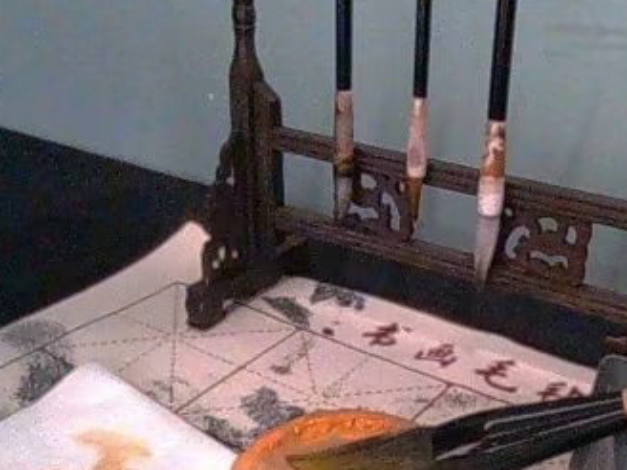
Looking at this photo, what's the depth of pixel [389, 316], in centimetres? 44.7 centimetres
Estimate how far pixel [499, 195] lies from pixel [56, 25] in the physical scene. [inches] 20.5 inches
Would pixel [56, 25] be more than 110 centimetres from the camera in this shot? no
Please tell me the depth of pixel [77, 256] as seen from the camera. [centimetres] 54.4 centimetres
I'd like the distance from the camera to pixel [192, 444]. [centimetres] 34.3 centimetres
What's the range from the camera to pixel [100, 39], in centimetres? 69.7 centimetres
